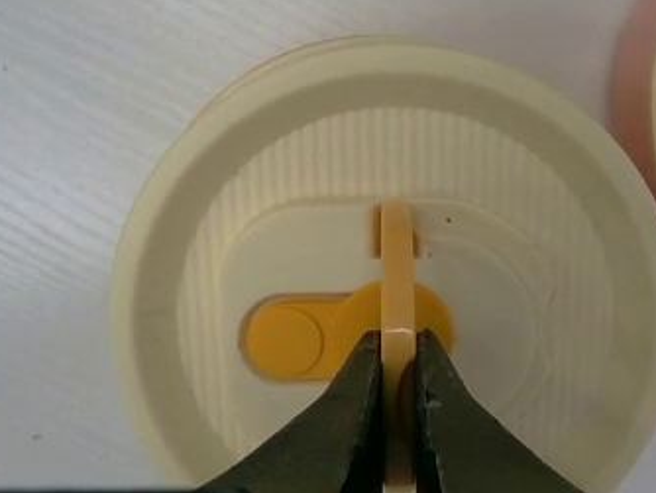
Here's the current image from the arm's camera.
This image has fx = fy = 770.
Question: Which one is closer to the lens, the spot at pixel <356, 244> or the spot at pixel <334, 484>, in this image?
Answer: The spot at pixel <334, 484>

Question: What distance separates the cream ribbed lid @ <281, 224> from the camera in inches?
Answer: 6.1in

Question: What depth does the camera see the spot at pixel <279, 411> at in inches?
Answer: 6.5in

